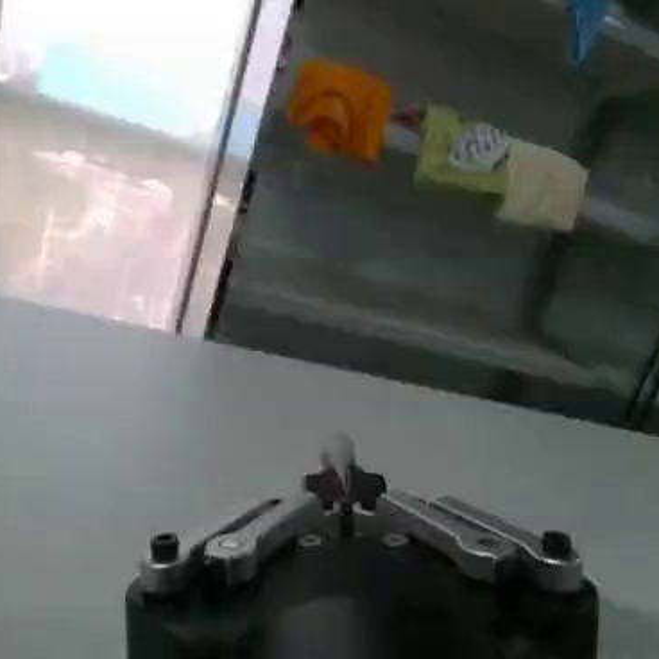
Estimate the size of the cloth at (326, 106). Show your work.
Real size ≈ 18.2 cm
Edges: (291, 97), (387, 123)
Size in pixels = √((387 - 291)² + (123 - 97)²) = 99 px
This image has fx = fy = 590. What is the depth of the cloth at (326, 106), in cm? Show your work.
Depth = focal length · real size / size in pixels = 590 · 18.2 / 99 = 108.5 cm
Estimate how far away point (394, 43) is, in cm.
141.9
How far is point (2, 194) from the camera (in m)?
1.532
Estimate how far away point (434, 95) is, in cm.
148.0
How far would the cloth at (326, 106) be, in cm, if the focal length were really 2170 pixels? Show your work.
Depth = focal length · real size / size in pixels = 2170 · 18.2 / 99 = 398.9 cm
